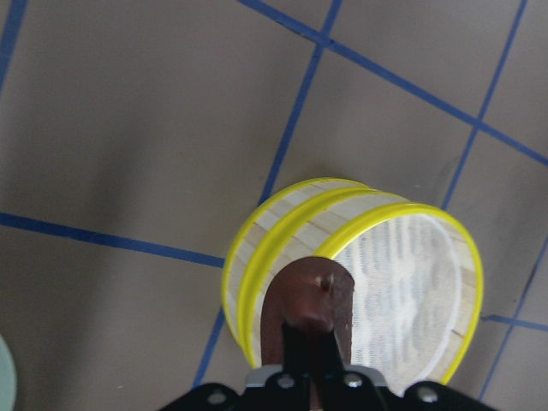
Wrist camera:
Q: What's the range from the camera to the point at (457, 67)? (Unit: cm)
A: 46.7 cm
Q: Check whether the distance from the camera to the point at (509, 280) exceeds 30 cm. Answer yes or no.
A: Yes
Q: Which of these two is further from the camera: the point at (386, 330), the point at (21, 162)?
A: The point at (386, 330)
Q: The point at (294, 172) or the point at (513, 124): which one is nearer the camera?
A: The point at (294, 172)
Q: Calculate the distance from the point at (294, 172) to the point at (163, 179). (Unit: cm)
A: 13.1 cm
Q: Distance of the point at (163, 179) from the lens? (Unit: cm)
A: 36.0 cm
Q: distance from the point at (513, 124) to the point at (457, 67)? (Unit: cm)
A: 12.9 cm
